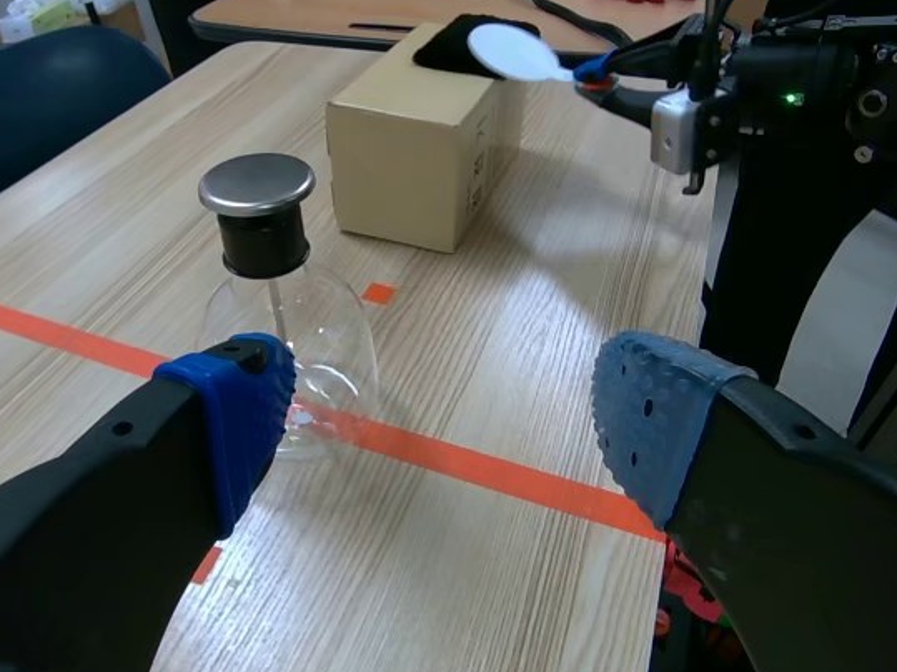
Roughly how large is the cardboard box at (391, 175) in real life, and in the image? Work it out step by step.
Physical span ≈ 13.4 cm
Edge pixels: (356, 232), (456, 75)
Apparent span = √((456 - 356)² + (232 - 75)²) = 186 px
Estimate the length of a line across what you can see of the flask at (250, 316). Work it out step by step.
Physical span ≈ 7.6 cm
Edge pixels: (200, 335), (343, 282)
Apparent span = √((343 - 200)² + (335 - 282)²) = 153 px
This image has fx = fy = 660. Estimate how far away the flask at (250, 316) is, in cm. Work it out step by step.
Depth = focal length × physical span / apparent span = 660 × 7.6 / 153 = 32.8 cm
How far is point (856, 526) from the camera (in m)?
0.075
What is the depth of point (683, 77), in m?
0.412
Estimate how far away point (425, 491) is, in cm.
33.9
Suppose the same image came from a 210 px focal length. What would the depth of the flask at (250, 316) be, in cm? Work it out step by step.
Depth = focal length × physical span / apparent span = 210 × 7.6 / 153 = 10.4 cm
